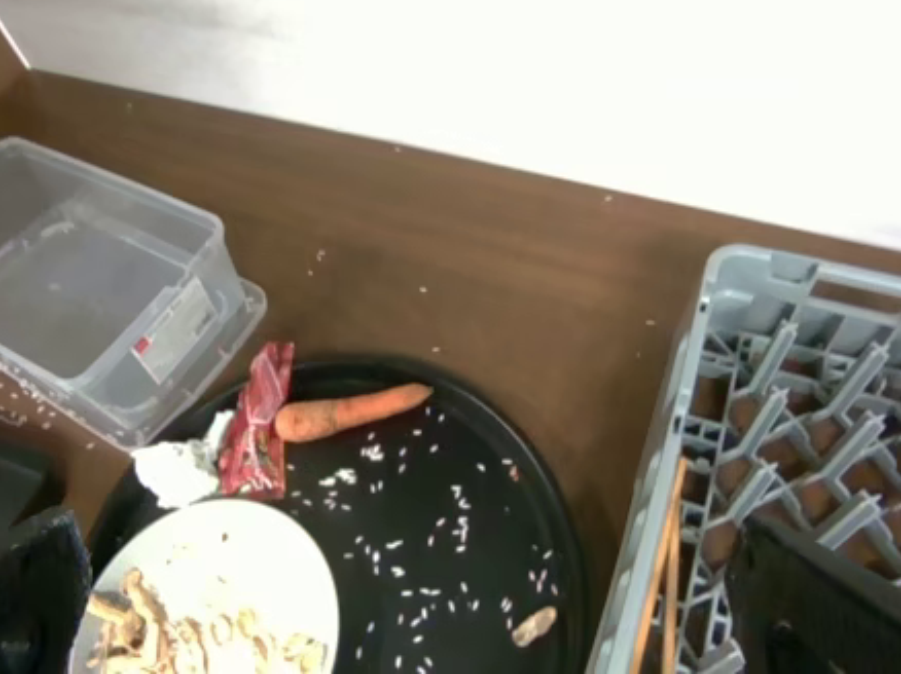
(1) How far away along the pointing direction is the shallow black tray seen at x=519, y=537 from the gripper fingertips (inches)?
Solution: Along the tool axis, the shallow black tray seen at x=519, y=537 sits beyond the tool tip by 11.5 inches.
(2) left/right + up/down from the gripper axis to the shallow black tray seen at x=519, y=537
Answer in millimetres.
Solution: To line the gripper up with the shallow black tray seen at x=519, y=537 in its own frame, it should move 85 millimetres to the right and 279 millimetres down.
